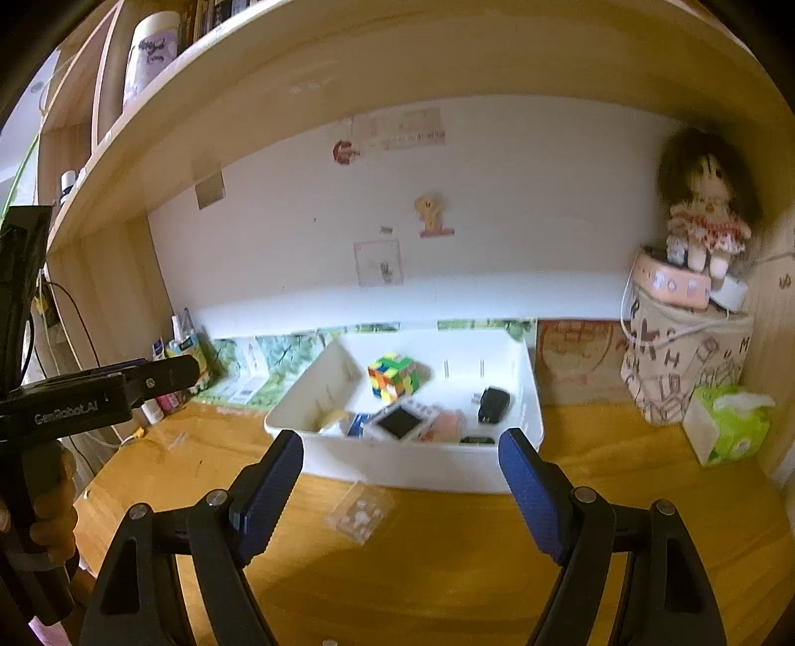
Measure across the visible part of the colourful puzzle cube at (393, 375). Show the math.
Actual span: about 7.5 cm
Opposite edges: (370, 383), (417, 369)
Span in the image = sqrt((417 - 370)^2 + (383 - 369)^2) = 49 px
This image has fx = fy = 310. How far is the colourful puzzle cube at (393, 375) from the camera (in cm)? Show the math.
Distance from the camera = focal length * actual span / span in the image = 310 * 7.5 / 49 = 47.4 cm
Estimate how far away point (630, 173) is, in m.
0.29
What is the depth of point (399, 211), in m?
0.41
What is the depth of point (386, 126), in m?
0.35
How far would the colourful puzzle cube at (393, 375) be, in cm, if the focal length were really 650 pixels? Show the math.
Distance from the camera = focal length * actual span / span in the image = 650 * 7.5 / 49 = 99.5 cm
